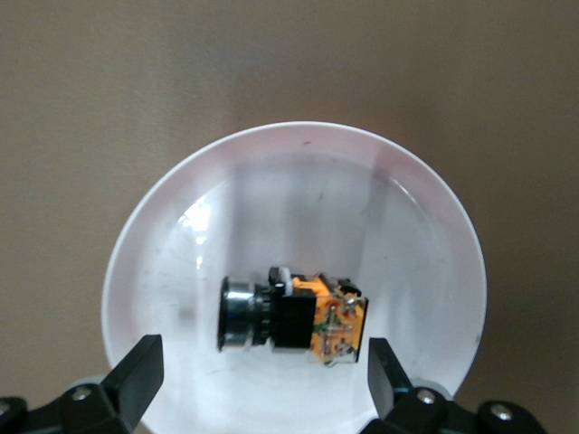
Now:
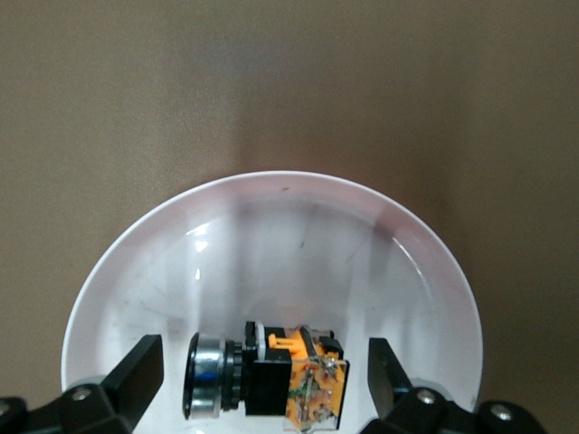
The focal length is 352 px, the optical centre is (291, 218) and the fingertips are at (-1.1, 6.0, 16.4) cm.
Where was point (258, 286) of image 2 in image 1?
[281, 235]
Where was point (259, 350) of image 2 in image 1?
[286, 287]
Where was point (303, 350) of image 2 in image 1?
[324, 290]
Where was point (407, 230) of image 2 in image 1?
[415, 179]
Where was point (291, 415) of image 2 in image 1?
[315, 348]
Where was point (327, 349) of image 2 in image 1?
[345, 290]
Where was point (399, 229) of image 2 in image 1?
[407, 178]
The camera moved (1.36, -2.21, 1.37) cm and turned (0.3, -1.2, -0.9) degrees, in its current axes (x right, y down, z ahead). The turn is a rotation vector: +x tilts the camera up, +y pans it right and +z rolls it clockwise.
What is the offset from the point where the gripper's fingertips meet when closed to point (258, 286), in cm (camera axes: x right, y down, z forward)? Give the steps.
In image 1: (281, 235)
Lens distortion: small
Without the rotation = (281, 235) rotated by (-0.3, 1.2, 0.9) degrees = (288, 237)
Shift in y = 237 - 286 = -49 px
Pixels from centre = 237 - 218 = 19 px
Depth = (focal length · move down - pixels from centre · move ahead) / shift = (352 · (-2.21) - 19 · 1.37) / (-49) = (-777.92 - 26.03) / (-49) = -803.95 / (-49) = 16.4 cm
Right of the camera = (x - centre x) · depth / focal length = (258 - 291) · 16.4 / 352 = -1.5 cm
Down from the camera = (y - centre y) · depth / focal length = (286 - 218) · 16.4 / 352 = 3.2 cm
Offset = (right, down, depth) - fingertips = (-1.5, 3.2, 16.4) - (-1.1, 6.0, 16.4) = (-0.4, -2.8, 0.0) cm
Between the fingers? no
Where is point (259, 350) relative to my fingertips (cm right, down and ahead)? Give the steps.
In image 1: (286, 287)
Lens distortion: small
Without the rotation = (286, 287) rotated by (-0.3, 1.2, 0.9) degrees = (292, 289)
Shift in y = 289 - 350 = -61 px
Pixels from centre = 289 - 218 = 71 px
Depth = (focal length · move down - pixels from centre · move ahead) / shift = (352 · (-2.21) - 71 · 1.37) / (-61) = (-777.92 - 97.27) / (-61) = -875.19 / (-61) = 14.3 cm
Right of the camera = (x - centre x) · depth / focal length = (259 - 291) · 14.3 / 352 = -1.3 cm
Down from the camera = (y - centre y) · depth / focal length = (350 - 218) · 14.3 / 352 = 5.4 cm
Offset = (right, down, depth) - fingertips = (-1.3, 5.4, 14.3) - (-1.1, 6.0, 16.4) = (-0.2, -0.6, -2.1) cm
Between the fingers? yes
